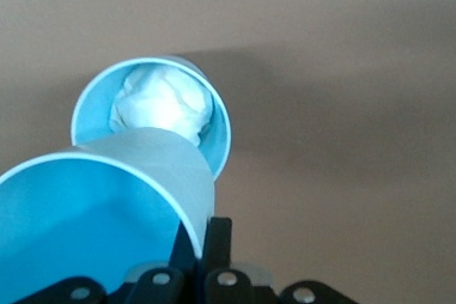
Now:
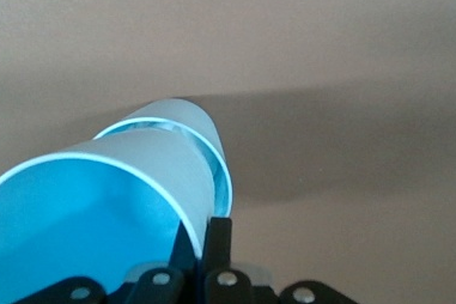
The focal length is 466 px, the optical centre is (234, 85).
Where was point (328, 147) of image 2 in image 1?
[325, 109]
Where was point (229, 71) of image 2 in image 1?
[227, 35]
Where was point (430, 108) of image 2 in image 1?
[423, 67]
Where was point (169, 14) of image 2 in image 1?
out of view
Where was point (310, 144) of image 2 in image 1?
[308, 106]
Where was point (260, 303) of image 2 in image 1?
on the gripper
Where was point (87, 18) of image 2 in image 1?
out of view
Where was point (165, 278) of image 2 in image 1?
on the gripper
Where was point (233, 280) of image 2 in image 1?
on the gripper
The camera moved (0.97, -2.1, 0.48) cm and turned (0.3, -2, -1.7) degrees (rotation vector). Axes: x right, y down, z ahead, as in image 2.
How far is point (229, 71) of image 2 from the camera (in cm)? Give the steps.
Match in image 1: (227, 35)
Lens distortion: small
Without the rotation = (227, 35) rotated by (-0.3, 2, 1.7) degrees = (245, 38)
Parallax in y = 38 - 71 = -33 px
Pixels from centre = 38 - 85 = -47 px
Depth = (focal length * move down - pixels from centre * move ahead) / parallax = (466 * (-2.1) - (-47) * 0.48) / (-33) = (-978.6 - (-22.56)) / (-33) = -956.04 / (-33) = 29.0 cm
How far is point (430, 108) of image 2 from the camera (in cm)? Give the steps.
Match in image 1: (423, 67)
Lens distortion: small
Without the rotation = (423, 67) rotated by (-0.3, 2, 1.7) degrees = (443, 75)
Parallax in y = 75 - 108 = -33 px
Pixels from centre = 75 - 85 = -10 px
Depth = (focal length * move down - pixels from centre * move ahead) / parallax = (466 * (-2.1) - (-10) * 0.48) / (-33) = (-978.6 - (-4.8)) / (-33) = -973.8 / (-33) = 29.5 cm
